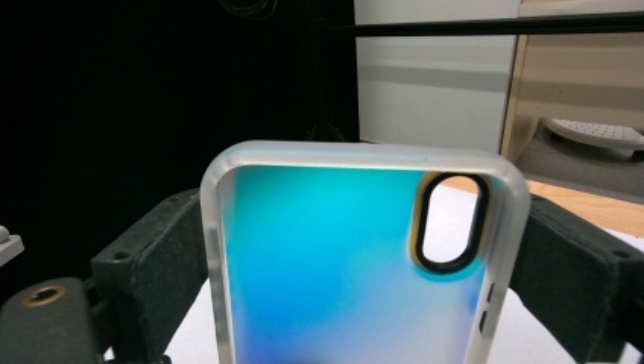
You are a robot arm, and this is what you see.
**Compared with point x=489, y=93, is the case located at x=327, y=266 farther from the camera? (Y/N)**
N.

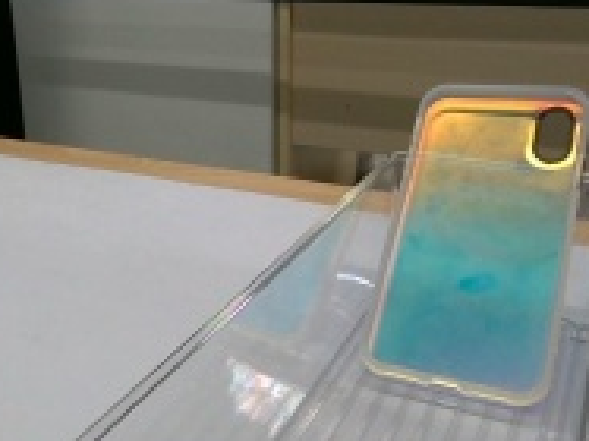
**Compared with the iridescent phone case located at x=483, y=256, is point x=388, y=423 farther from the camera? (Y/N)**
N.

